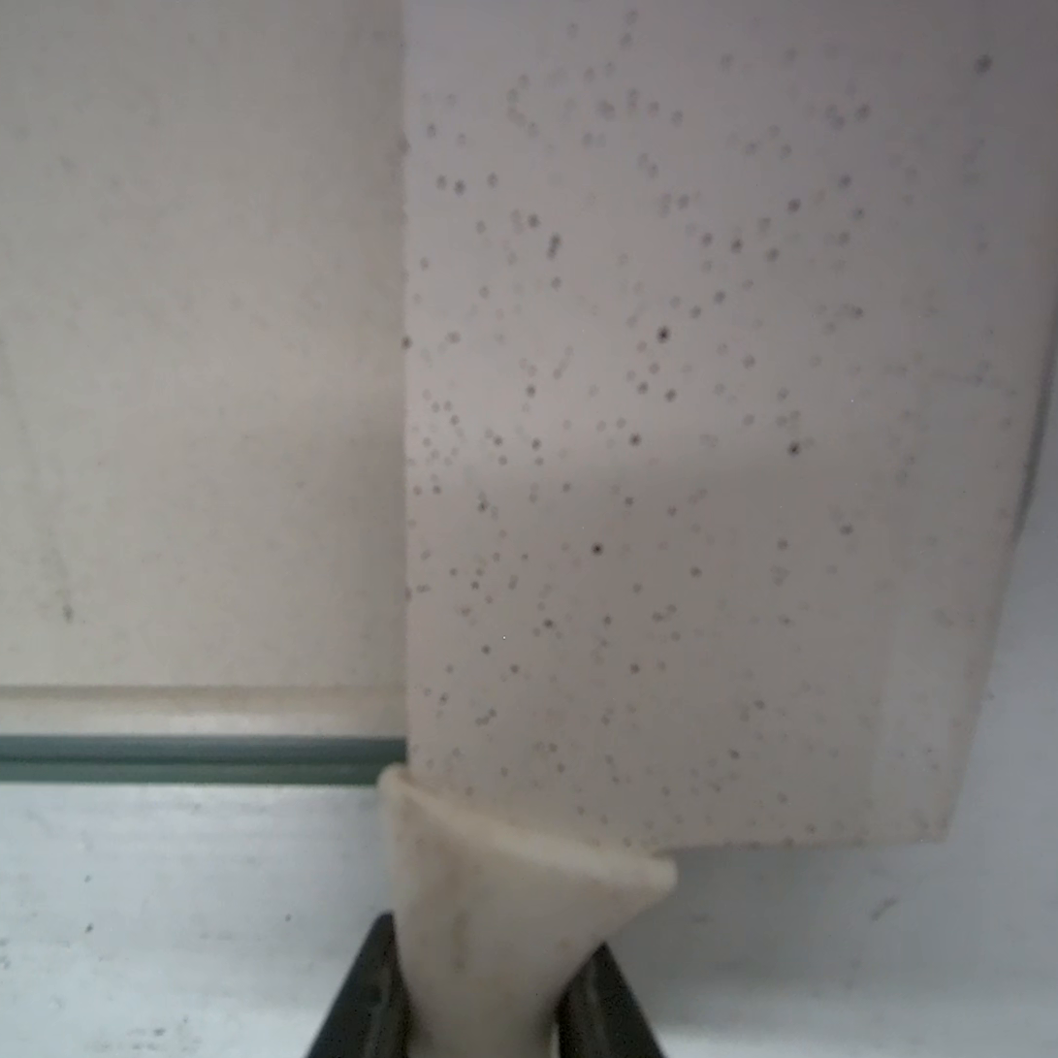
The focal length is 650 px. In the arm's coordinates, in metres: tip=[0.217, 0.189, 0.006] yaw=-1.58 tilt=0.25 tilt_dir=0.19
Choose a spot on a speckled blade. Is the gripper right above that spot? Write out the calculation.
Speckled blade: at (695, 402)
Going straight down, the gripper lands at: (469, 951)
Gap right in the picture ~ 0.024 m
Gap up in the picture ~ 0.072 m
Picture right, in the arm's axes = (cos(yaw), sin(yaw)) = (cos(-1.58), sin(-1.58)) = (-0.009, -1.000)
Picture up, in the arm's axes = (-sin(yaw), cos(yaw)) = (1.000, -0.009)
Move = gap right * picture right + gap up * picture up = 0.024 * (-0.009, -1.000) + 0.072 * (1.000, -0.009) = (0.072, -0.025) m
New position = tip + move = (0.217, 0.189) + (0.072, -0.025) = (0.289, 0.164) m
Distance to move = sqrt(0.072**2 + (-0.025)**2) = 0.076 m
Lined up (within 0.02 m)? 0.076 >= 0.02, so no
